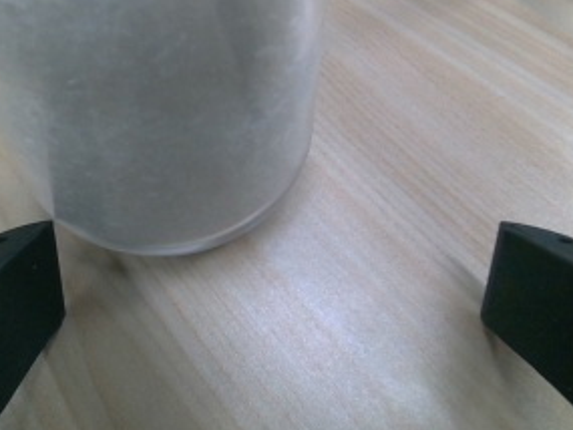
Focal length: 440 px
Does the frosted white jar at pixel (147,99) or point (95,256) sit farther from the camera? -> point (95,256)
